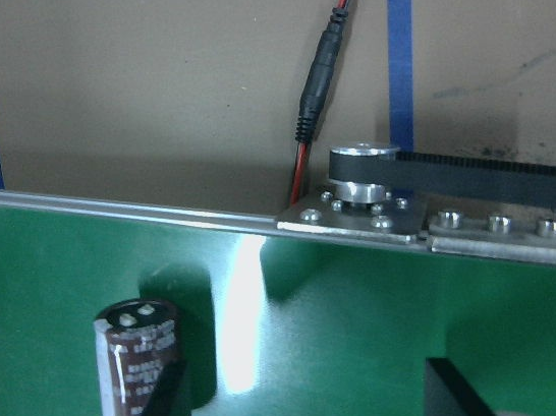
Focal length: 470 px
what's the real distance point [158, 242] to point [186, 38]
Use millimetres. Roughly is fine. Tell me briefly.
That's roughly 110 millimetres.
How long would a straight line from point [50, 217] to point [326, 242] be? Use millimetres. Roughly is fine. Tell me briefly.
Looks like 117 millimetres.
what is distance of point [326, 242] to the camera
Use millimetres. Roughly is fine. Tell me briefly.
I'd estimate 157 millimetres.
Kindly provide the distance between point [282, 141] and point [380, 131]. Use millimetres. Roughly is fine. Tell me briefly.
About 46 millimetres, straight-line.
What's the distance from my viewpoint to point [282, 141]? Use millimetres. Roughly is fine. Tell me briefly.
227 millimetres, roughly.
